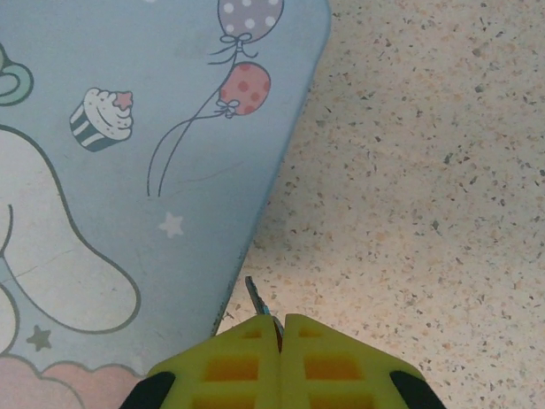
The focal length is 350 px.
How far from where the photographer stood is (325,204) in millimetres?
160

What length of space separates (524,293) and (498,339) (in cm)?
2.5

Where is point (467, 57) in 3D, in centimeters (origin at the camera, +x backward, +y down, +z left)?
(-16.2, -7.0, -9.3)

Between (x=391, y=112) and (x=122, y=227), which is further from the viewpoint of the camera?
(x=391, y=112)

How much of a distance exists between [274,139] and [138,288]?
48mm

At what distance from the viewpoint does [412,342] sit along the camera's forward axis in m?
0.16

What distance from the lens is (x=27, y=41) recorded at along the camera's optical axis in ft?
0.26

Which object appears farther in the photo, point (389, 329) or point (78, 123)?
point (389, 329)

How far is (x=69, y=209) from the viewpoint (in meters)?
0.08

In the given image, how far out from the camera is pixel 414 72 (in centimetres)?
16.1

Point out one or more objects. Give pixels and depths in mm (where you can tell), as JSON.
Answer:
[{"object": "pale blue cartoon-lidded tin box", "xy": [124, 166], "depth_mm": 82}, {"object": "thin dark metal key", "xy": [259, 299]}]

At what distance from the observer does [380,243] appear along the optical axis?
0.528ft

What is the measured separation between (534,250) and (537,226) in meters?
0.01

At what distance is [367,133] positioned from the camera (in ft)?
0.53

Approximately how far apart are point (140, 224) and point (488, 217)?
0.16 metres

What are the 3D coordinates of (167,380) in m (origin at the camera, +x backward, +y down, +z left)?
(-0.061, 0.031, 0.019)

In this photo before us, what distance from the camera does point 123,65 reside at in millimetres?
81

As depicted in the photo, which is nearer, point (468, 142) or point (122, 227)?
point (122, 227)
